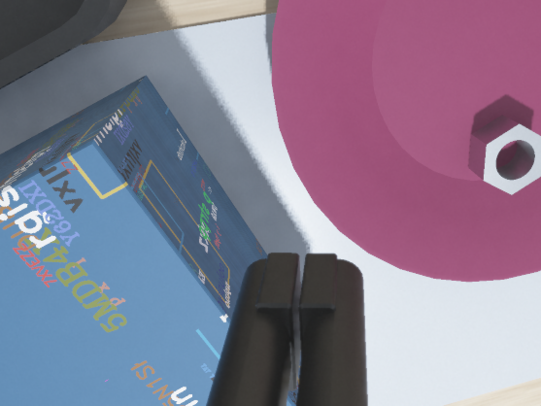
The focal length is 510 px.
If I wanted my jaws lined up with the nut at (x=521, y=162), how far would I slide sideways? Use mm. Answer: Should be 96 millimetres right.
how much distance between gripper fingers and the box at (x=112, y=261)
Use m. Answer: Something like 0.079 metres.
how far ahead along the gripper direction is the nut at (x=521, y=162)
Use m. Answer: 0.159 metres in the pointing direction.
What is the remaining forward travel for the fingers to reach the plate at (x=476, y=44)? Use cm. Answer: It's 16.7 centimetres.
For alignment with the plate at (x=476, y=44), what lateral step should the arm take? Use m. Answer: 0.069 metres right, more or less.
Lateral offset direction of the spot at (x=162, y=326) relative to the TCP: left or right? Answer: I'm going with left.
